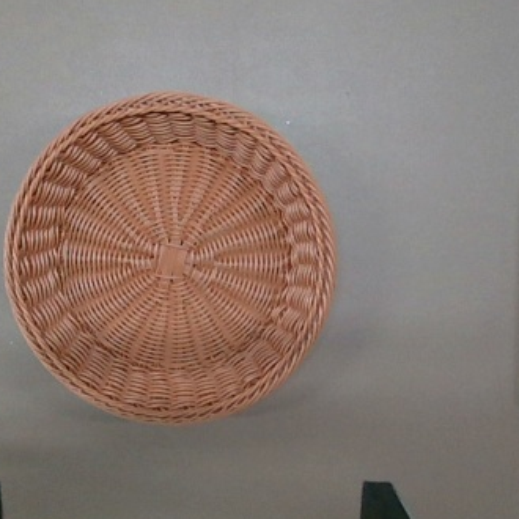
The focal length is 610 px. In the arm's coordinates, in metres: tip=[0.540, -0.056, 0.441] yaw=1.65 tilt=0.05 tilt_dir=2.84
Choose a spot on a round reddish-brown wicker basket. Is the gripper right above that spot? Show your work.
Round reddish-brown wicker basket: pixel (170, 258)
Spot straight below the gripper: (209, 297)
Offset right in the image: about -0.036 m
Offset up in the image: about 0.037 m
Image right, in the arm's axes = (cos(yaw), sin(yaw)) = (cos(1.65), sin(1.65)) = (-0.079, 0.997)
Image up, in the arm's axes = (-sin(yaw), cos(yaw)) = (-0.997, -0.079)
Move = offset right * image right + offset up * image up = -0.036 * (-0.079, 0.997) + 0.037 * (-0.997, -0.079) = (-0.034, -0.039) m
New position = tip + move = (0.540, -0.056) + (-0.034, -0.039) = (0.506, -0.095) m
Distance to move = sqrt((-0.034)^2 + (-0.039)^2) = 0.052 m
Lined up (within 0.02 m)? 0.052 >= 0.02, so no
